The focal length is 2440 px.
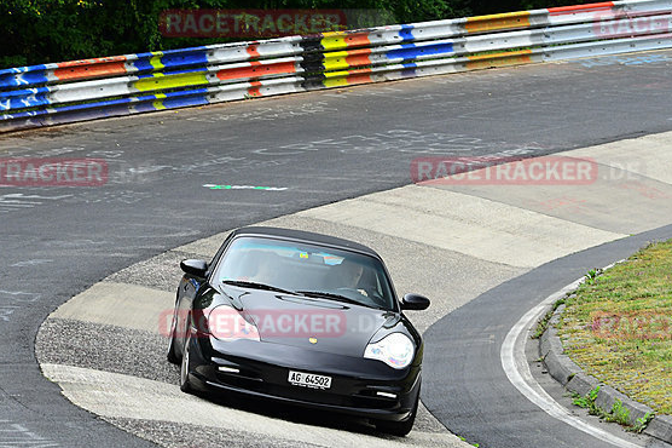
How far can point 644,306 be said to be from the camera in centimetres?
2612

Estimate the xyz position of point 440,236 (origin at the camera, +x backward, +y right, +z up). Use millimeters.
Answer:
(-33764, 1443, -175)

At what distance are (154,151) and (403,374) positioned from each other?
22.1 metres

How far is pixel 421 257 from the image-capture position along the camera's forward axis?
32071 millimetres

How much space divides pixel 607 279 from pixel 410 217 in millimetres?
5997

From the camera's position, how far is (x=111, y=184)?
119 ft

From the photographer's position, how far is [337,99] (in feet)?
161

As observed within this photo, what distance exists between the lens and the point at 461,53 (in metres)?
54.4

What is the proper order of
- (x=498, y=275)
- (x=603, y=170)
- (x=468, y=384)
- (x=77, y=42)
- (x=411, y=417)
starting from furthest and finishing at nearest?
(x=77, y=42), (x=603, y=170), (x=498, y=275), (x=468, y=384), (x=411, y=417)

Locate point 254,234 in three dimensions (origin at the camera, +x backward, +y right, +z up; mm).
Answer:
(-21616, -722, -91)

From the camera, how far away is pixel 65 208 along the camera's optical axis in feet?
110

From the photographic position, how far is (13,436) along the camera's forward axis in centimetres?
1545

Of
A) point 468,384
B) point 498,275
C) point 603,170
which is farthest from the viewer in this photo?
point 603,170

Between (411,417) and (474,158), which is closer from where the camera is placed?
(411,417)

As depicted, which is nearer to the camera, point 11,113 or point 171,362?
point 171,362

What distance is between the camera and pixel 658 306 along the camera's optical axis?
2600 cm

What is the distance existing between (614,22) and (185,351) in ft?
128

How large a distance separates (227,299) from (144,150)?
2113 centimetres

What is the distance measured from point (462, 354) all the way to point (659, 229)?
10961 mm

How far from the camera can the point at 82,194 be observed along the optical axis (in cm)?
3511

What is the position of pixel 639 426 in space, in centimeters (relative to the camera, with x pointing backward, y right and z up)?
(-1962, 243, -162)

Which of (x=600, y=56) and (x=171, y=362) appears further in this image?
(x=600, y=56)

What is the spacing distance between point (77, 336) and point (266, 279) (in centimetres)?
289
